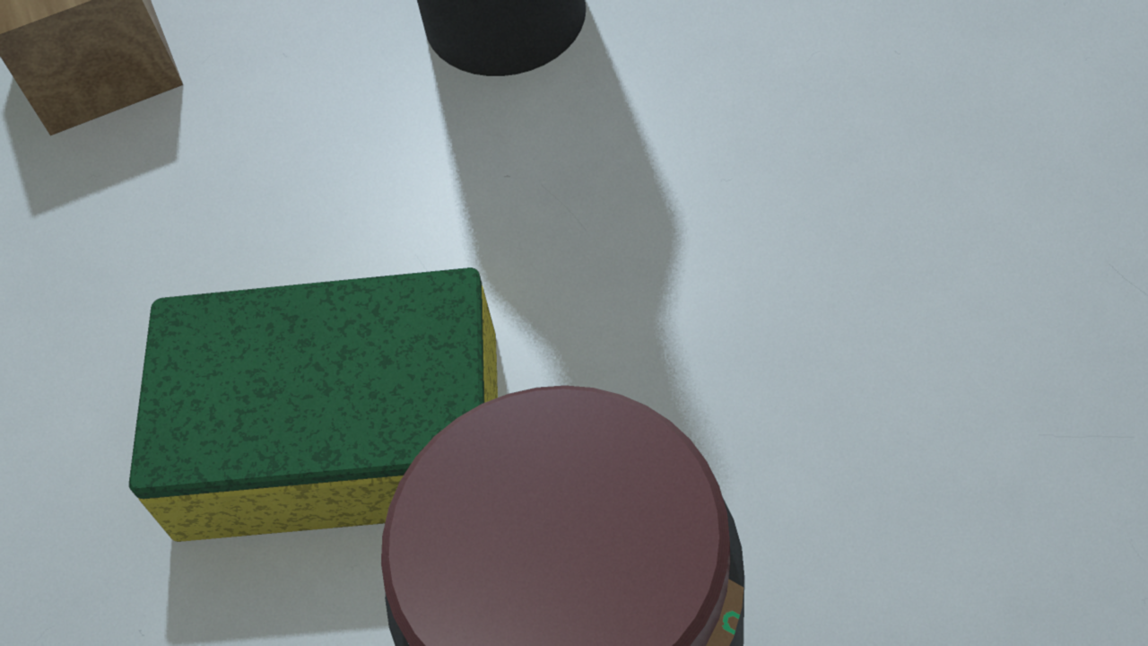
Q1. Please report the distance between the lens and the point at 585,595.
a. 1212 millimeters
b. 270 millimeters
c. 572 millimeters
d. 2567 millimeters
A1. b.

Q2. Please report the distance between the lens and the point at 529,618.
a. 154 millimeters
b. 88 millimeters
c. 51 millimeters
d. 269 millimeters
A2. d.

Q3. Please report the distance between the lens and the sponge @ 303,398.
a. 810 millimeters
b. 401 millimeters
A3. b.

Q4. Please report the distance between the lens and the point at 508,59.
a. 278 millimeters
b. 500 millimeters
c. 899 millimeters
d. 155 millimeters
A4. b.

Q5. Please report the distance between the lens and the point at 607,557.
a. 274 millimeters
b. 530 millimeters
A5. a.

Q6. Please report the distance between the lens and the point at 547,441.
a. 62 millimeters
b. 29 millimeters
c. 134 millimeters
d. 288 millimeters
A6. d.

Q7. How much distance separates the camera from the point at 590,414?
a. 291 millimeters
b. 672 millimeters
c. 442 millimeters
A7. a.

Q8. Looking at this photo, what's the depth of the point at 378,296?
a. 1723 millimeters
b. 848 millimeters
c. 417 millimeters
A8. c.

